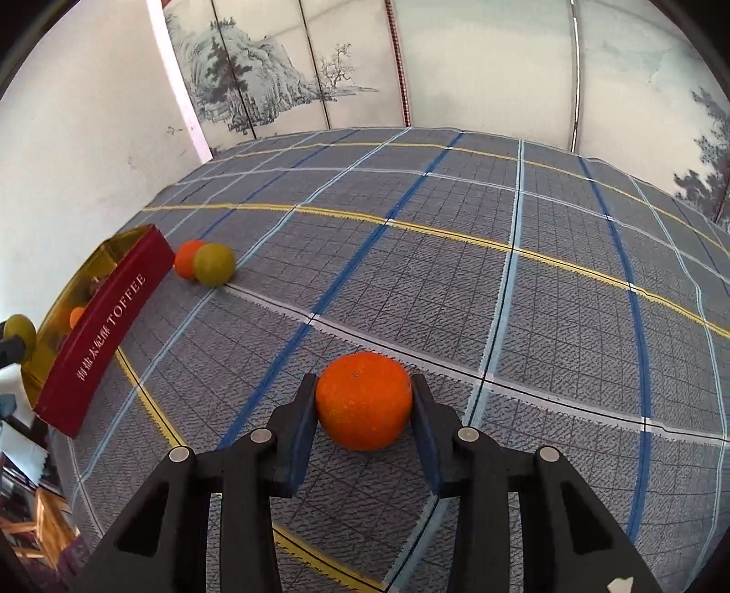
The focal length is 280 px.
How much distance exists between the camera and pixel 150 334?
0.628ft

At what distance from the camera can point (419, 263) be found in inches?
7.39

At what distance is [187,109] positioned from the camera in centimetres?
118.9

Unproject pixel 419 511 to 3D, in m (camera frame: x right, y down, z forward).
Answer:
(0.023, 0.083, 0.092)

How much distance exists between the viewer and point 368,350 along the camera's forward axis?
14.9 centimetres

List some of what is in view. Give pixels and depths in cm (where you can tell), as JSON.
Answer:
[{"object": "gold-lined red tin", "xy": [110, 319]}, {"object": "plaid cloth", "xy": [502, 297], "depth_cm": 15.7}, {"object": "painted screen", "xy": [274, 91], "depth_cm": 97.5}, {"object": "grey tablecloth", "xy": [456, 256], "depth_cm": 18.7}, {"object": "orange", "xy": [364, 400], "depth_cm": 9.3}]

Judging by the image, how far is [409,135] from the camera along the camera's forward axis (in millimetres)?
406

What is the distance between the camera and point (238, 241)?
9.99 inches

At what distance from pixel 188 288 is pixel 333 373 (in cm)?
19.3

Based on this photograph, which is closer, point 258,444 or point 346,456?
point 258,444

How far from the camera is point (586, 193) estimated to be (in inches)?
9.01

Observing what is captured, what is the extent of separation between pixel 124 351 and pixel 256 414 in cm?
16.9

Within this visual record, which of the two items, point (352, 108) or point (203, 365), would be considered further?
point (352, 108)

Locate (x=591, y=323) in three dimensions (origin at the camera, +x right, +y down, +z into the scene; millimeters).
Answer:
(141, 8, 130)

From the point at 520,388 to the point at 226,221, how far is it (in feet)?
1.076

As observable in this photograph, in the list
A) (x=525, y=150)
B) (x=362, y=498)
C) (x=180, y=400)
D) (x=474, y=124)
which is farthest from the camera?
(x=474, y=124)

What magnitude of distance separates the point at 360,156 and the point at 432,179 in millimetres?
140

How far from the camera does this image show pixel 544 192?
0.233m
